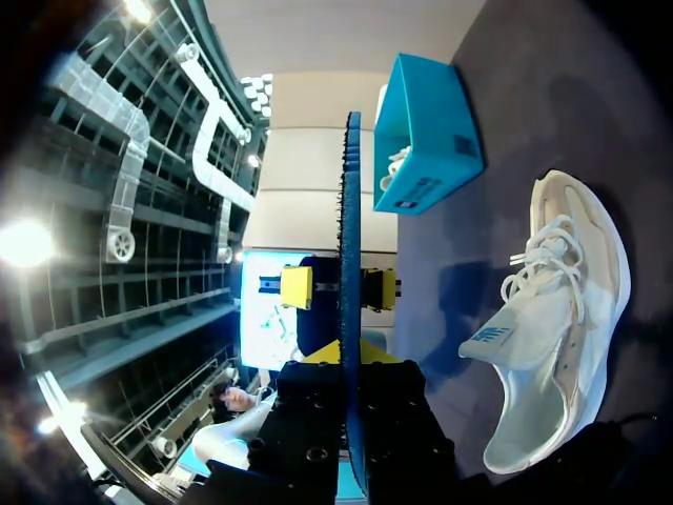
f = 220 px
Question: how much deeper in the frame is pixel 215,129 than pixel 282,135
A) 6.05 m
B) 2.69 m
C) 1.80 m
D) 4.04 m
Answer: C

Question: What's the range from the camera to pixel 278,318?
A) 0.99 m
B) 0.56 m
C) 1.74 m
Answer: C

Question: Estimate the distance between the camera and pixel 281,130.
A) 2.17 m
B) 0.41 m
C) 0.72 m
D) 1.25 m
Answer: A

Question: please estimate depth for pixel 315,165
A) 2.17 m
B) 1.14 m
Answer: A

Question: Need to know the nearer one: pixel 230,279 or pixel 453,134.
A) pixel 230,279
B) pixel 453,134
Answer: B

